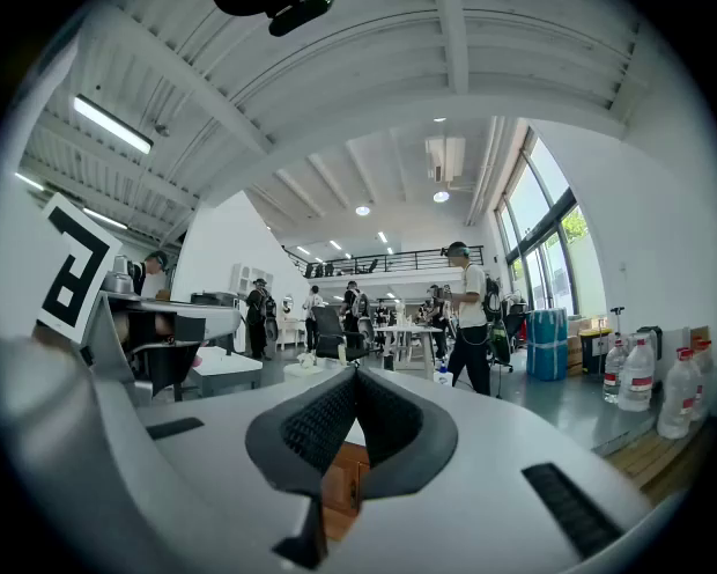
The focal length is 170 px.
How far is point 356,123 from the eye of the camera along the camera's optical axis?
110.6 centimetres

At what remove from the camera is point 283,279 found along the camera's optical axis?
16.075ft

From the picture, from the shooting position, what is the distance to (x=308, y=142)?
1.29 metres

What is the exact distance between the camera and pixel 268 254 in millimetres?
4313

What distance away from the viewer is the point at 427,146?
3468mm

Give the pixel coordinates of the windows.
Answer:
(545, 251)

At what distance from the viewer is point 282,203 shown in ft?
21.44

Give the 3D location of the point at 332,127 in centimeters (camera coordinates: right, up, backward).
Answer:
(-22.2, 132.6, -114.8)

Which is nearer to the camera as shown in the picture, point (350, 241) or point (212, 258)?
point (212, 258)

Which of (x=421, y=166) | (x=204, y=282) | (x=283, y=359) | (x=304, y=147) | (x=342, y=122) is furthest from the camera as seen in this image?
(x=421, y=166)

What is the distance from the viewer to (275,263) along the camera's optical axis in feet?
15.04

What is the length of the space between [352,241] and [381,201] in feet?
6.63

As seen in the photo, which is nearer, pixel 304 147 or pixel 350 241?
pixel 304 147

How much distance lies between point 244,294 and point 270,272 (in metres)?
1.13

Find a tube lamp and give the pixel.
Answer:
[111, 124]

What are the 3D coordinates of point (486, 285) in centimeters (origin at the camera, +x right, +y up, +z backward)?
(123.4, 1.4, -146.6)

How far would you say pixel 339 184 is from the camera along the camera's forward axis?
233.31 inches

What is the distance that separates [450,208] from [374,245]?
336.7cm

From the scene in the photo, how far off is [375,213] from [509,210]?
187.60 inches
